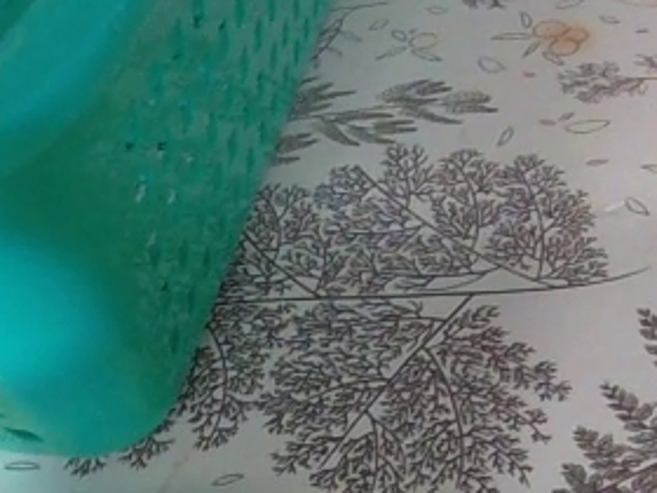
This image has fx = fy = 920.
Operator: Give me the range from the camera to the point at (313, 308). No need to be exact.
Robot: 21 cm
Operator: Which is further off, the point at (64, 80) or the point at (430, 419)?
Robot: the point at (430, 419)
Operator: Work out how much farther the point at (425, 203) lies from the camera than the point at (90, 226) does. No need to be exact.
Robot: 8 cm
